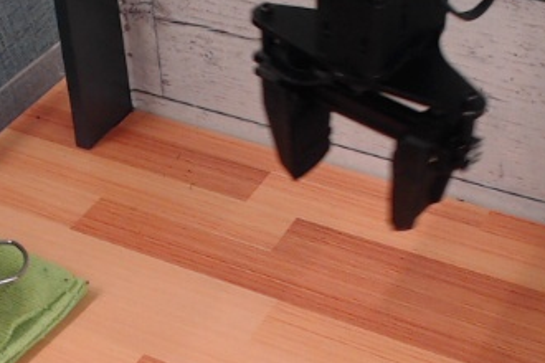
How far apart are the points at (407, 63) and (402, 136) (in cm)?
2.6
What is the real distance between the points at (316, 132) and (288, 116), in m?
0.027
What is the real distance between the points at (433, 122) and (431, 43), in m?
0.034
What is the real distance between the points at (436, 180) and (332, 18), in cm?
8.3
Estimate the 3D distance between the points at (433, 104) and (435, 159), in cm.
2.3
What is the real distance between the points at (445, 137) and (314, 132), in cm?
7.5
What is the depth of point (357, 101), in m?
0.382
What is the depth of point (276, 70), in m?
0.391
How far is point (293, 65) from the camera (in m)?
0.394
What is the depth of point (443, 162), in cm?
37.3
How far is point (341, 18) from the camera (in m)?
0.350
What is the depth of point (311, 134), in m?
0.424
